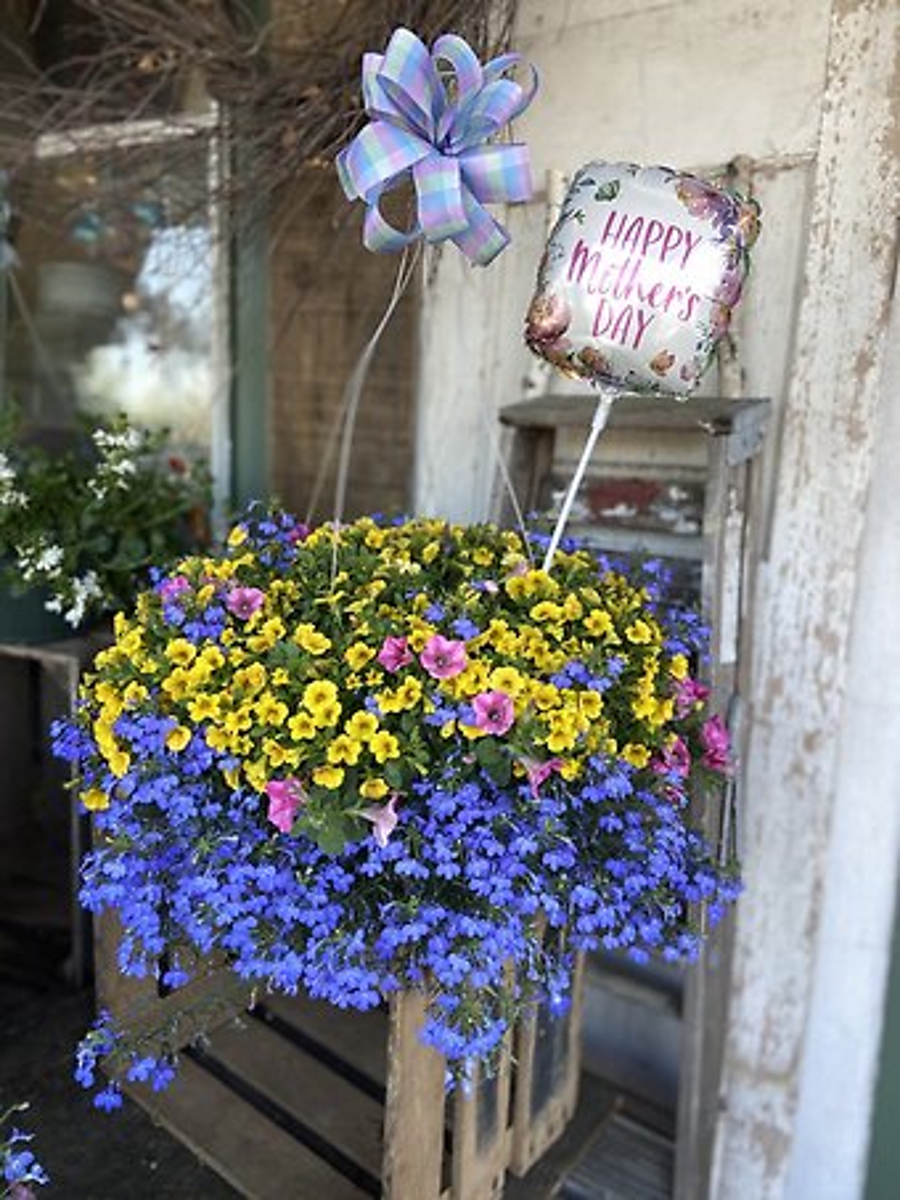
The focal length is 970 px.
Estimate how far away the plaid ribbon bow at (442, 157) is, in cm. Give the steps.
Edge pixels: (398, 28), (398, 251)
True size ≈ 30.4 cm
Size in pixels = 251 - 28 = 223 px
Depth = focal length × true size / size in pixels = 970 × 30.4 / 223 = 132.2 cm
